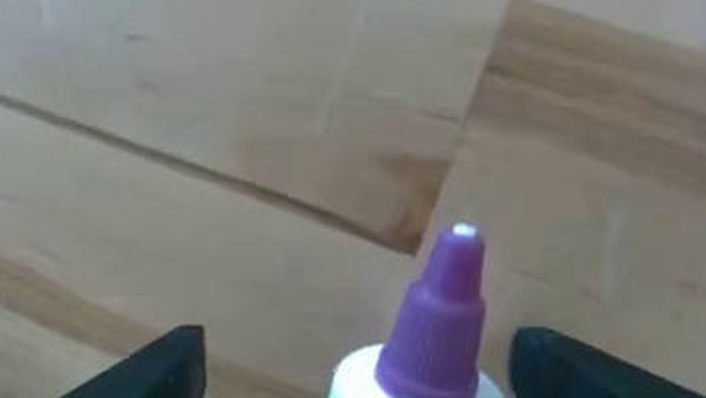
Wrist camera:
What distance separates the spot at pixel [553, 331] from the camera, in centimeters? The spot at pixel [553, 331] sits about 10.5 centimetres away.
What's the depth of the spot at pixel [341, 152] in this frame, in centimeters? It's roughly 11.0 centimetres from the lens.
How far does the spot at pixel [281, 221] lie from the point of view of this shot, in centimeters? Roughly 11.5 centimetres from the viewpoint.
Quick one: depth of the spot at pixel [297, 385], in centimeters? About 12.3 centimetres from the camera.
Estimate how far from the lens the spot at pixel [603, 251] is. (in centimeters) The spot at pixel [603, 251] sits about 10.5 centimetres away.
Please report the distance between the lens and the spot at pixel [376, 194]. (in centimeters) That's 11.0 centimetres.
